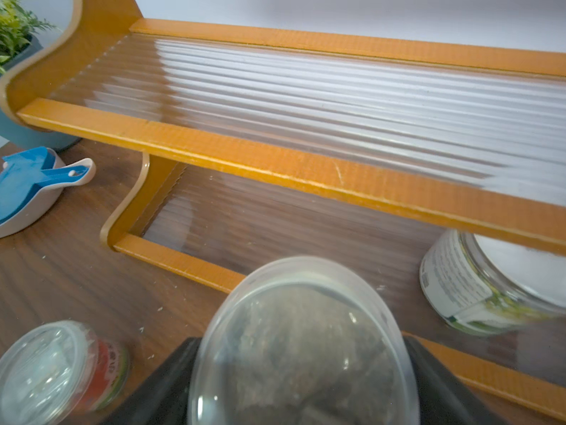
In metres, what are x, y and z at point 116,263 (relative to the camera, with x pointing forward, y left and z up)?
(0.299, 0.204, -0.058)

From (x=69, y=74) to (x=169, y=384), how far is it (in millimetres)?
244

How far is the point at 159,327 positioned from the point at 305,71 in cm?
26.7

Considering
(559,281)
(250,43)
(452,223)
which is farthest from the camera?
(250,43)

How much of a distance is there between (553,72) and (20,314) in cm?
52.4

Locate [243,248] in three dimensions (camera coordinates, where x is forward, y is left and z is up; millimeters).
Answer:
(291, 47, -40)

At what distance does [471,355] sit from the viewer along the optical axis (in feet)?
0.64

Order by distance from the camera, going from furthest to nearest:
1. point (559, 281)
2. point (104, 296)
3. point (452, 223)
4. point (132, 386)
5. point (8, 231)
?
point (8, 231) > point (104, 296) > point (132, 386) > point (559, 281) > point (452, 223)

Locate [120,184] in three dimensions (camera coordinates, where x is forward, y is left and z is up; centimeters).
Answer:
(37.0, 24.7, 3.9)

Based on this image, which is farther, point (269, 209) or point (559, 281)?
point (269, 209)

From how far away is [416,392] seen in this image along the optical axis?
0.07 metres

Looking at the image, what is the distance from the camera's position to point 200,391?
0.08 metres

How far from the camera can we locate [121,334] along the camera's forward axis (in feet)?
0.84

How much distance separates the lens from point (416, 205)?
107 mm

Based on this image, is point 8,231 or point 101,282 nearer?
point 101,282

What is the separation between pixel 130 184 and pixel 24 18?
22.3 centimetres

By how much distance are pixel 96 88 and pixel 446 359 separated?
349 millimetres

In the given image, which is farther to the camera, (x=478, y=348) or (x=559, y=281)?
(x=478, y=348)

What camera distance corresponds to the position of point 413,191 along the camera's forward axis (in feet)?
0.36

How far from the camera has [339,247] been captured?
27.8cm

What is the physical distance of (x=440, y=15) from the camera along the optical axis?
0.855 feet

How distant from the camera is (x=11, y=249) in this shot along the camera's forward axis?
1.061 ft

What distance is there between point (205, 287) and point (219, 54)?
8.49 inches
